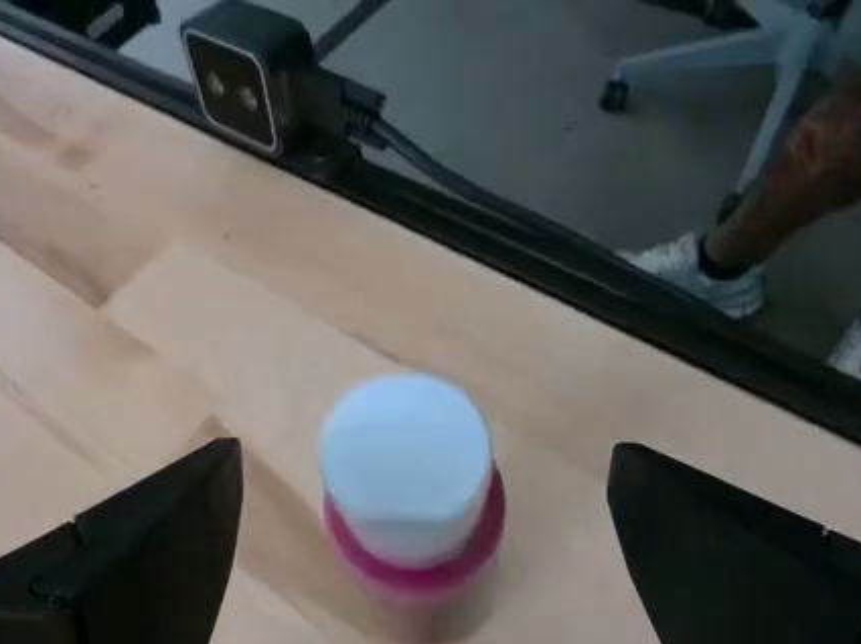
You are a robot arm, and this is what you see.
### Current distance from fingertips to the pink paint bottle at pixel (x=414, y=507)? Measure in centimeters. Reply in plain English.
Around 1.1 centimeters, I'd say.

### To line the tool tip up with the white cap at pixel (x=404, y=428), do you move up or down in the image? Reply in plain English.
Nudge it up.

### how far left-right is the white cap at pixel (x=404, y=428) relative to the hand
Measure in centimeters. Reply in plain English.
0.5 centimeters to the left, roughly.

